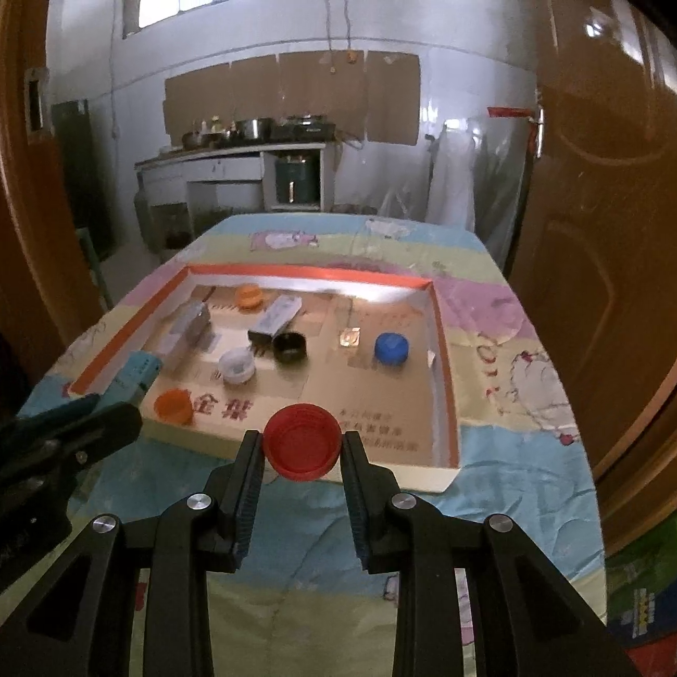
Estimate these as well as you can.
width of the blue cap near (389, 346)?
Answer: 3 centimeters
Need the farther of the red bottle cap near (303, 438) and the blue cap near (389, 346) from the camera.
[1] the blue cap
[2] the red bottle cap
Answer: 1
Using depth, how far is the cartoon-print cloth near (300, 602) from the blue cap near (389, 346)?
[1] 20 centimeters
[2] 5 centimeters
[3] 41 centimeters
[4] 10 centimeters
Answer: 1
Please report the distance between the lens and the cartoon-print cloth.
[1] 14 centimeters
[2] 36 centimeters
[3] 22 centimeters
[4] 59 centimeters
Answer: 1
